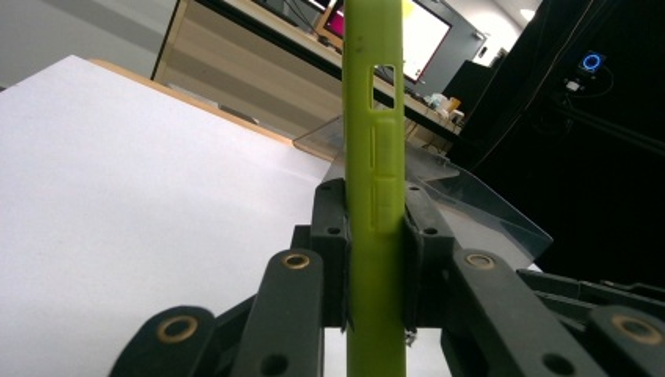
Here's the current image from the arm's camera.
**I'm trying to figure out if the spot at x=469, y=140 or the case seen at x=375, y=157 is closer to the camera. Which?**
The case seen at x=375, y=157.

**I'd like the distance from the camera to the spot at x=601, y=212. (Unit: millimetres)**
1239 millimetres.

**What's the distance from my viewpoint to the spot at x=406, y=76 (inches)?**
75.5 inches.

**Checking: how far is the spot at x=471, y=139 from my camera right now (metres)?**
1.532 metres.

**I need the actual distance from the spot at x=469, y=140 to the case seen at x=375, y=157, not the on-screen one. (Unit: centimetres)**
157.8 centimetres.

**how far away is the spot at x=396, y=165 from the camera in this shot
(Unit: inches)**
3.5 inches.

